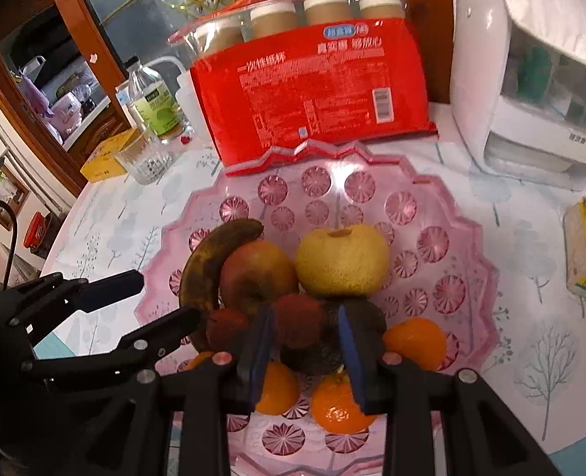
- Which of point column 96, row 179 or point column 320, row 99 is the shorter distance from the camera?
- Point column 320, row 99.
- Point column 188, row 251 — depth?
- 22.8 centimetres.
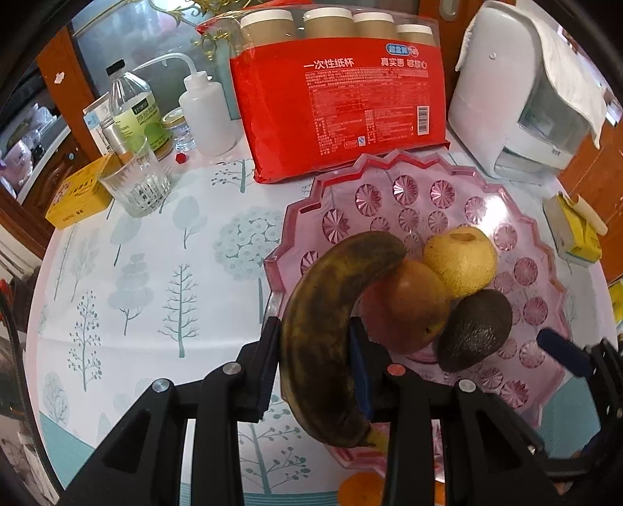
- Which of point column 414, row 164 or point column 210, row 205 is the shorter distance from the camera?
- Point column 414, row 164.
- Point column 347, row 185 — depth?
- 19.4 centimetres.
